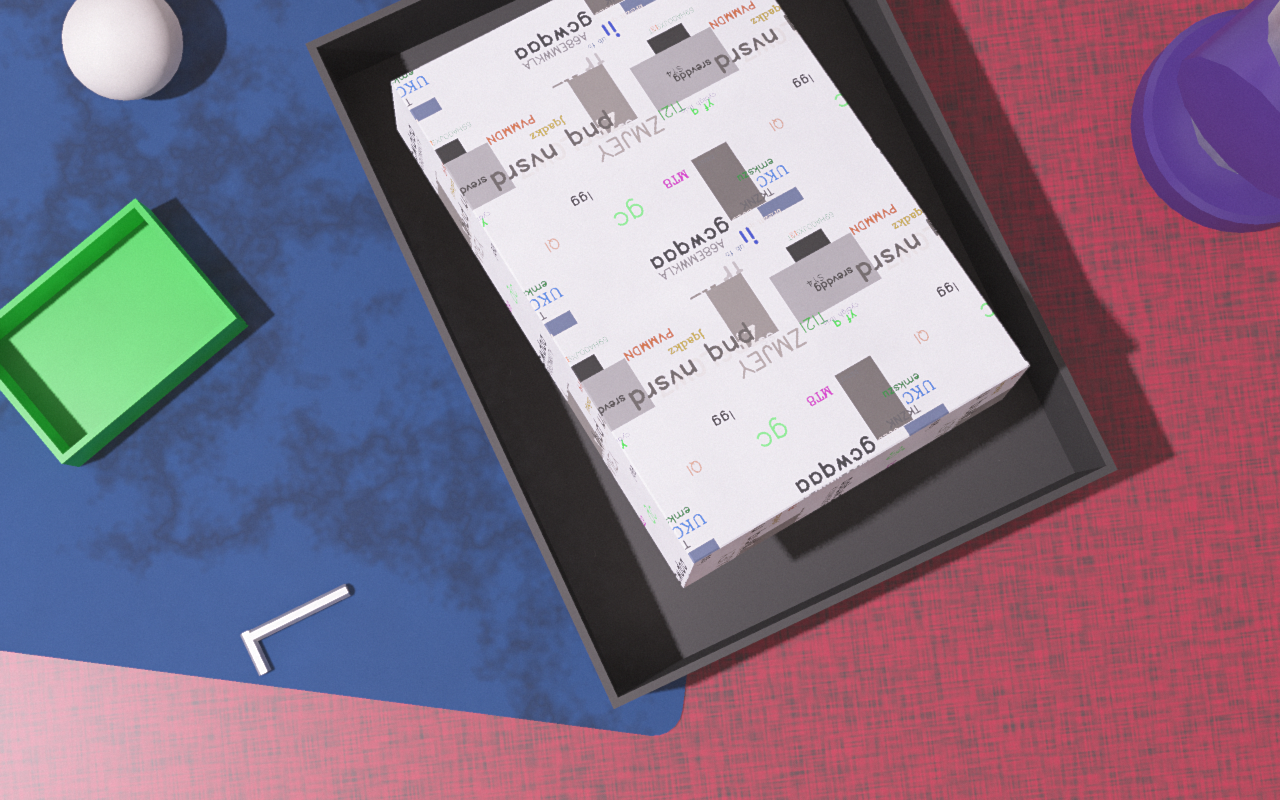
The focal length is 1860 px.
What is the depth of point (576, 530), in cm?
106.9
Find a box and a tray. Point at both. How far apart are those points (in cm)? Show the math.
Box: at (704, 258), depth ≈ 95.5 cm
Tray: at (109, 334), depth ≈ 107.9 cm
Offset across the image ≈ 34.3 cm
Depth offset = 107.9 − 95.5 = 12.4 cm
Straight-line distance = √(offset across the image² + depth offset²) = √(34.3² + 12.4²) = 36.5 cm
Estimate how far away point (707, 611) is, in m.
1.065
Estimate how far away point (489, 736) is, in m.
1.062
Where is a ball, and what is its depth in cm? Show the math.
Position in the image: (122, 46)
Opposite edges: (64, 50), (182, 50)
Span in pixels = 182 − 64 = 118 px
Actual span ≈ 6.4 cm
Distance from the camera = focal length × actual span ÷ span in pixels = 1860 × 6.4 ÷ 118 = 100.9 cm
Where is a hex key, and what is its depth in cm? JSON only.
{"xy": [287, 621], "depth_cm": 106.0}
